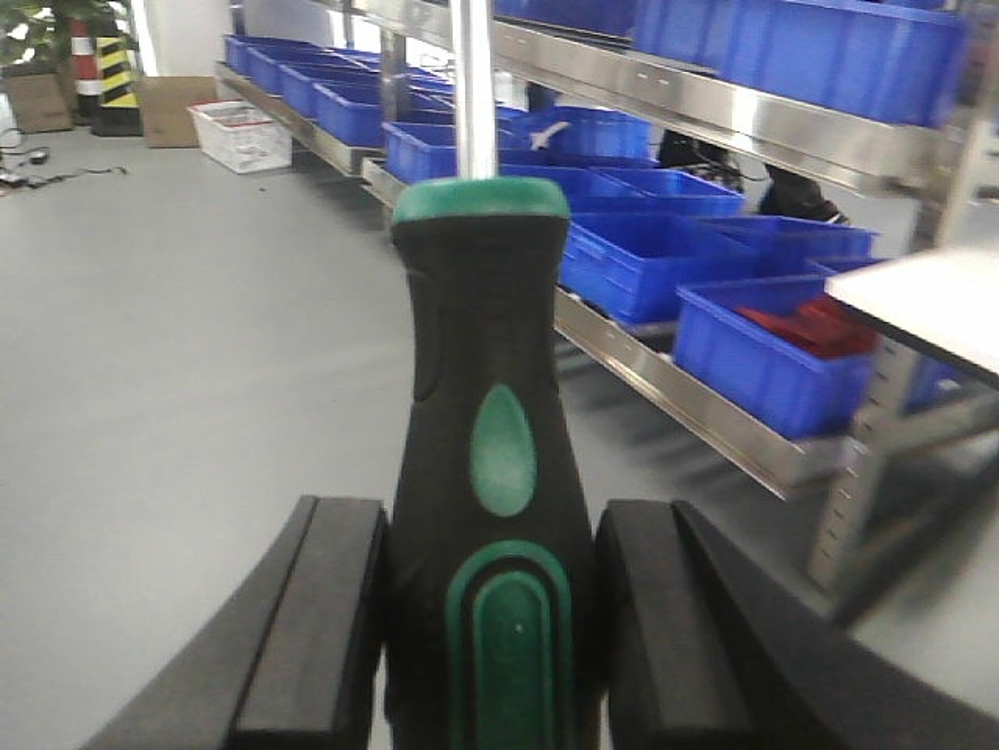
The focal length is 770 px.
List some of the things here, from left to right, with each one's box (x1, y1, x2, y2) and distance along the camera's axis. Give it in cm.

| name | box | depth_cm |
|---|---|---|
| cardboard box | [136, 77, 217, 148] | 391.6 |
| white crate | [189, 102, 292, 173] | 362.6 |
| blue plastic bin | [279, 62, 379, 119] | 320.2 |
| blue plastic bin | [314, 83, 453, 148] | 278.2 |
| blue plastic bin | [382, 122, 545, 183] | 239.1 |
| blue plastic bin | [501, 164, 656, 214] | 244.3 |
| blue plastic bin | [510, 106, 651, 159] | 260.7 |
| blue plastic bin | [560, 212, 757, 325] | 166.9 |
| blue plastic bin | [598, 169, 745, 217] | 265.0 |
| blue plastic bin | [673, 277, 949, 439] | 131.9 |
| blue plastic bin | [702, 216, 876, 277] | 191.4 |
| blue plastic bin | [721, 0, 968, 127] | 107.2 |
| red item | [737, 294, 876, 359] | 164.0 |
| white table | [809, 247, 999, 588] | 99.4 |

